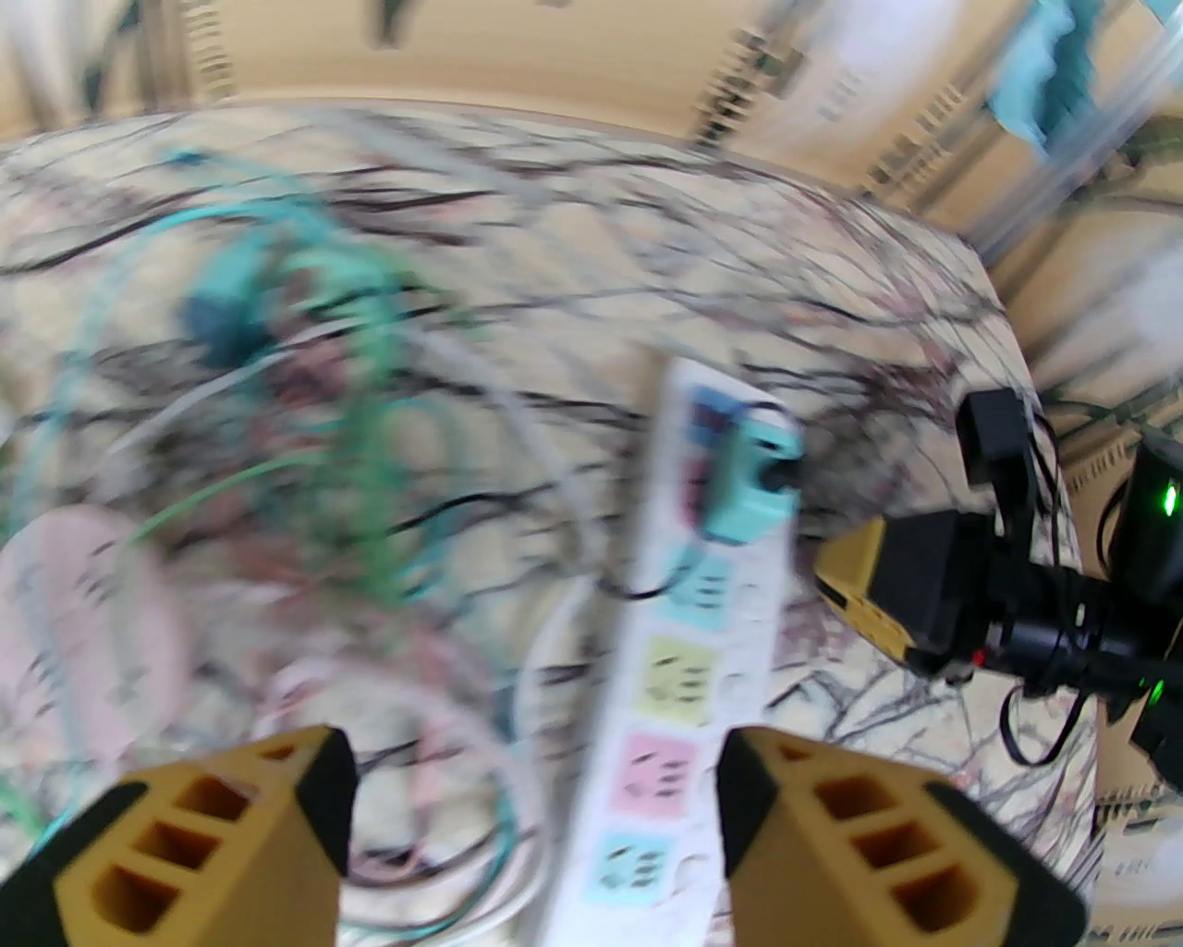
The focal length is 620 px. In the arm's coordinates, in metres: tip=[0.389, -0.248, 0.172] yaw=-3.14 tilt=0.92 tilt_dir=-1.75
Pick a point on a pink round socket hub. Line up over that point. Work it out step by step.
Pink round socket hub: at (83, 629)
Going straight down, the gripper lands at: (420, 724)
Gap right in the picture ≈ -0.141 m
Gap up in the picture ≈ 0.019 m
Picture right, in the arm's axes = (cos(yaw), sin(yaw)) = (cos(-3.14), sin(-3.14)) = (-1.000, -0.002)
Picture up, in the arm's axes = (-sin(yaw), cos(yaw)) = (0.002, -1.000)
Move = gap right * picture right + gap up * picture up = -0.141 * (-1.000, -0.002) + 0.019 * (0.002, -1.000) = (0.141, -0.019) m
Target = tip + move = (0.389, -0.248) + (0.141, -0.019) = (0.530, -0.267) m
Length of the move = sqrt(0.141^2 + (-0.019)^2) = 0.142 m
Lined up already (within 0.02 m)? 0.142 >= 0.02, so no
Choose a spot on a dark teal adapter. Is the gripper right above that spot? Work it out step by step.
Dark teal adapter: at (222, 314)
Going straight down, the gripper lands at: (420, 724)
Gap right in the picture ≈ -0.100 m
Gap up in the picture ≈ 0.157 m
Picture right, in the arm's axes = (cos(yaw), sin(yaw)) = (cos(-3.14), sin(-3.14)) = (-1.000, -0.002)
Picture up, in the arm's axes = (-sin(yaw), cos(yaw)) = (0.002, -1.000)
Move = gap right * picture right + gap up * picture up = -0.100 * (-1.000, -0.002) + 0.157 * (0.002, -1.000) = (0.100, -0.157) m
Target = tip + move = (0.389, -0.248) + (0.100, -0.157) = (0.489, -0.405) m
Length of the move = sqrt(0.100^2 + (-0.157)^2) = 0.186 m
Lined up (within 0.02 m)? 0.186 >= 0.02, so no
